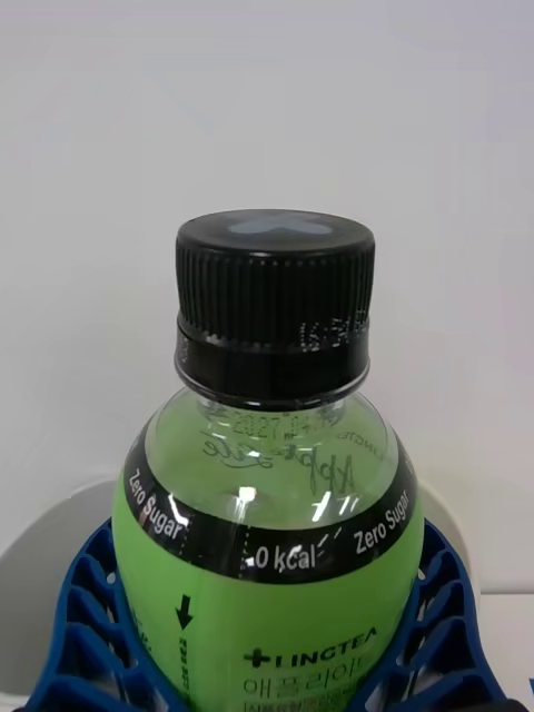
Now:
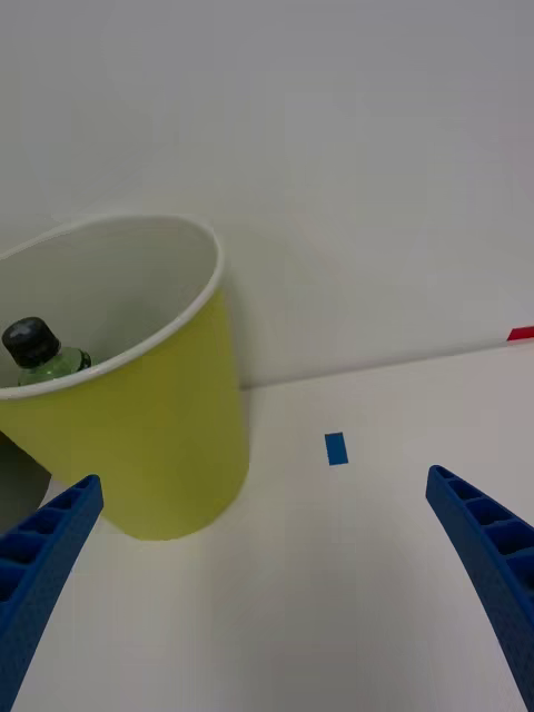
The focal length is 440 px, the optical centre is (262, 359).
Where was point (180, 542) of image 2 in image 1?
out of view
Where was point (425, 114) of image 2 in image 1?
out of view
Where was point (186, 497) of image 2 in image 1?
out of view
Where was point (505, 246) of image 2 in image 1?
out of view
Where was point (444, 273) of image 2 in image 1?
out of view
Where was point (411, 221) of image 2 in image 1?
out of view
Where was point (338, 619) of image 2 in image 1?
out of view
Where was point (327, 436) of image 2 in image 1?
out of view
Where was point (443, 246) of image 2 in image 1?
out of view
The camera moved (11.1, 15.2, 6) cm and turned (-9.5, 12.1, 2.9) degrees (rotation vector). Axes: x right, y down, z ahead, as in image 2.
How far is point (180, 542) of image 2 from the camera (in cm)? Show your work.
In image 1: out of view, so can't triangulate
Depth ~ 39.1 cm
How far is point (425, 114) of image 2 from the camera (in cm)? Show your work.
In image 1: out of view, so can't triangulate
Depth ~ 33.6 cm
